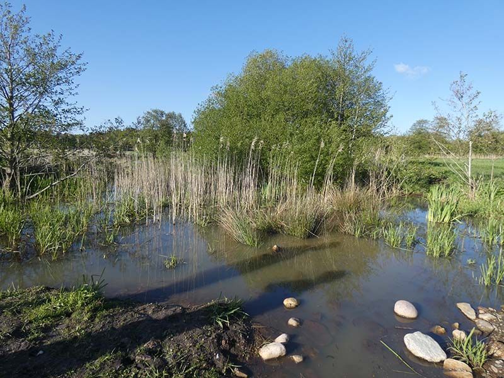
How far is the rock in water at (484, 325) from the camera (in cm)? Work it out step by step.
Edges: (475, 320), (492, 331)
Physical size ≈ 23.9 cm
Size in pixels = sqrt((492 - 475)^2 + (331 - 320)^2) = 20 px
Focal length ≈ 280 px
Distance from the camera = focal length * physical size / size in pixels = 280 * 23.9 / 20 = 334.6 cm
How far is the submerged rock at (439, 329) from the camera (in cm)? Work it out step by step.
Edges: (431, 328), (446, 331)
Physical size ≈ 16.6 cm
Size in pixels = sqrt((446 - 431)^2 + (331 - 328)^2) = 15 px
Distance from the camera = focal length * physical size / size in pixels = 280 * 16.6 / 15 = 309.9 cm
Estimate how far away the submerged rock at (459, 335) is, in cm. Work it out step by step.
Edges: (452, 335), (466, 335)
Physical size ≈ 15.5 cm
Size in pixels = 466 - 452 = 14 px
Distance from the camera = focal length * physical size / size in pixels = 280 * 15.5 / 14 = 310.0 cm
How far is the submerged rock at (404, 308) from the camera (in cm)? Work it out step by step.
Edges: (393, 309), (417, 309)
Physical size ≈ 29.4 cm
Size in pixels = 417 - 393 = 24 px
Distance from the camera = focal length * physical size / size in pixels = 280 * 29.4 / 24 = 343.0 cm
